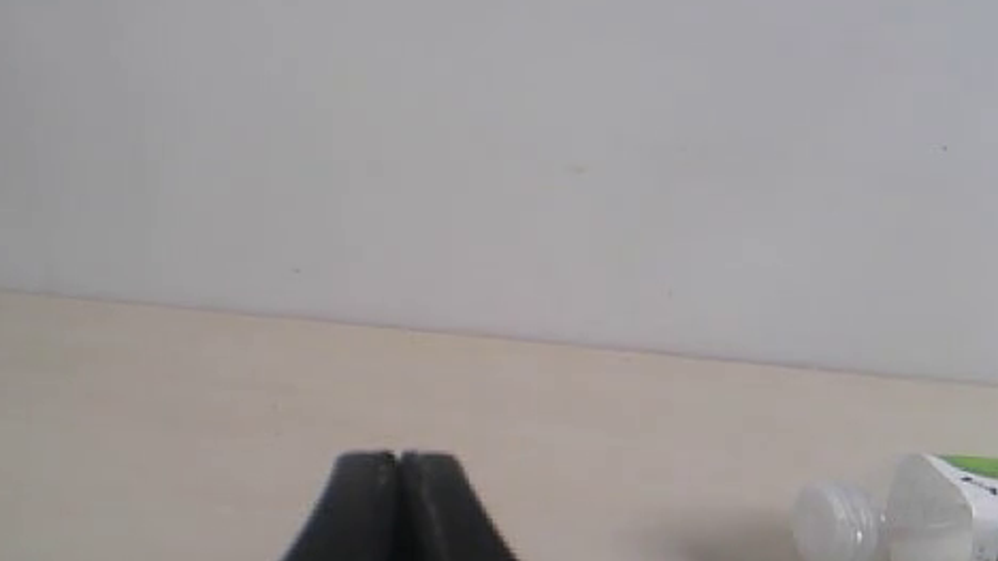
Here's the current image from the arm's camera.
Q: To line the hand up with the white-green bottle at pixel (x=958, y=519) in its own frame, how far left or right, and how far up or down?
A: right 0.250 m / down 0.209 m
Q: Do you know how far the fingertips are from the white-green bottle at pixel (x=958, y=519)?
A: roughly 0.445 m
